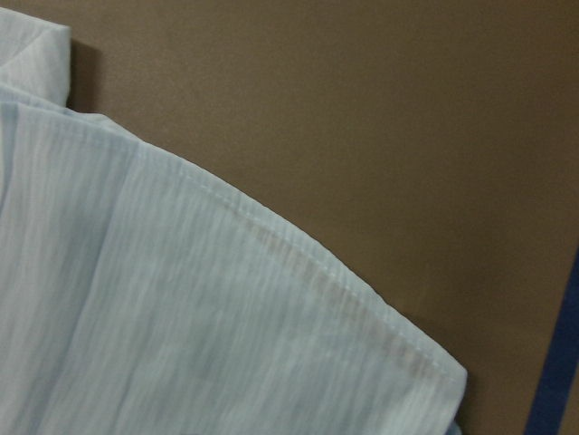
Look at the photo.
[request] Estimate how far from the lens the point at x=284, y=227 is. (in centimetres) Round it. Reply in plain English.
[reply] Estimated at 17 centimetres.
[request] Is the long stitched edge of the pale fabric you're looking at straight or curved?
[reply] Gently curved
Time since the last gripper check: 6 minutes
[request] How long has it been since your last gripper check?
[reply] 6 minutes
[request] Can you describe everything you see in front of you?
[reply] A piece of thin, pale bluish-white fabric with fine ribbed lines and a stitched edge lies across the left and lower part of the view. It rests on a plain brown surface. A dark blue strip runs along the right side.
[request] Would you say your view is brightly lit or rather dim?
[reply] Rather dim
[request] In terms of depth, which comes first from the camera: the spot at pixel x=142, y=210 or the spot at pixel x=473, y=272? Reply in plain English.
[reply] The spot at pixel x=473, y=272, it seems.
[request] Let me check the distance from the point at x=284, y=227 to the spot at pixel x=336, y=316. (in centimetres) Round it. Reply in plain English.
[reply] Around 4 centimetres, point to point.
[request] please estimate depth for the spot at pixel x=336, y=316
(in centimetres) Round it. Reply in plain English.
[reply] I'd say 16 centimetres.
